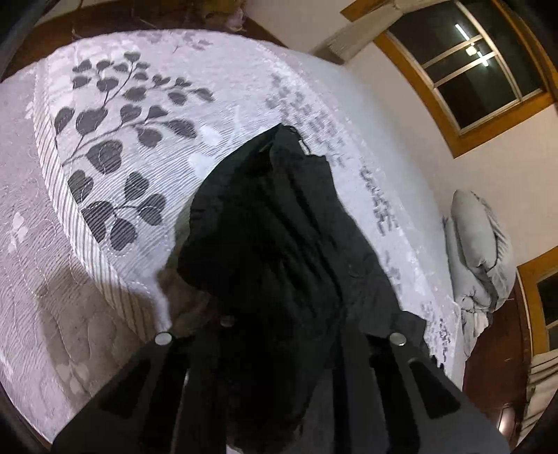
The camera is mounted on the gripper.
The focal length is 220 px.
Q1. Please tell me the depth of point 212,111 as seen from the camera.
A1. 19.1 centimeters.

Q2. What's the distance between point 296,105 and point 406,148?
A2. 111.1 centimeters

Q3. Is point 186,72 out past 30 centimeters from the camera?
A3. no

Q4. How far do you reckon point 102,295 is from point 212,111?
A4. I'd say 19.4 centimeters.

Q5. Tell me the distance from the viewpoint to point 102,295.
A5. I'd say 8.3 centimeters.

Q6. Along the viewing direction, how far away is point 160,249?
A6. 11.8 centimeters from the camera.

